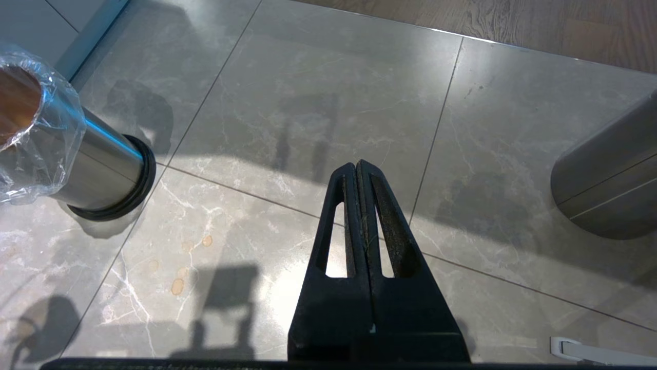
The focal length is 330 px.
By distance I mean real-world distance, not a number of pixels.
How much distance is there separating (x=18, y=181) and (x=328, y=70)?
2.242ft

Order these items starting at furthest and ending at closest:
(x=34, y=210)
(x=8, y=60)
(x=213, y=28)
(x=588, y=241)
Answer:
(x=213, y=28) → (x=34, y=210) → (x=588, y=241) → (x=8, y=60)

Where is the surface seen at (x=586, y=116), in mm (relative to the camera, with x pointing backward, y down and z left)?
(-770, -169, -606)

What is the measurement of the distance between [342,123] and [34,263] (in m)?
0.797

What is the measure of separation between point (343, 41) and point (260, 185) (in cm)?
46.3

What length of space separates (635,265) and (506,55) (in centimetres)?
55.9

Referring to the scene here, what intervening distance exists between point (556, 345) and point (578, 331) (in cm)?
6.6

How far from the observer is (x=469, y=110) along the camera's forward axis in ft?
2.624

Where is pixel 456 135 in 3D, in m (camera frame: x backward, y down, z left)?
(-0.779, -0.124, -0.299)

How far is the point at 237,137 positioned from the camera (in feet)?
2.715

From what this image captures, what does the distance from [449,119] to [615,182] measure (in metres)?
0.347

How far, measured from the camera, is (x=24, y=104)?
25.28 inches

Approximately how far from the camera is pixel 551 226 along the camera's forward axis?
2.266 feet

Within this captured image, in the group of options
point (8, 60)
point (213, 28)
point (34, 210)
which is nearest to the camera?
point (8, 60)

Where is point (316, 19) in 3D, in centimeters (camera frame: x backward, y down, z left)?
(-93.8, -48.2, 4.1)

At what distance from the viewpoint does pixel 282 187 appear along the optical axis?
30.43 inches

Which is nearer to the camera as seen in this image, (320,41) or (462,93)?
(462,93)

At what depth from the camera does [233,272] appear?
0.715 metres

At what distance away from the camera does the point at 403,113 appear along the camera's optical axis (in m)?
0.813

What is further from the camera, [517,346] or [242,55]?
[242,55]

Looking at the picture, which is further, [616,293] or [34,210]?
[34,210]

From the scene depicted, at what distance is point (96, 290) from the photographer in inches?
28.60

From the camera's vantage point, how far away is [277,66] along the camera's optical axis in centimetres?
89.2
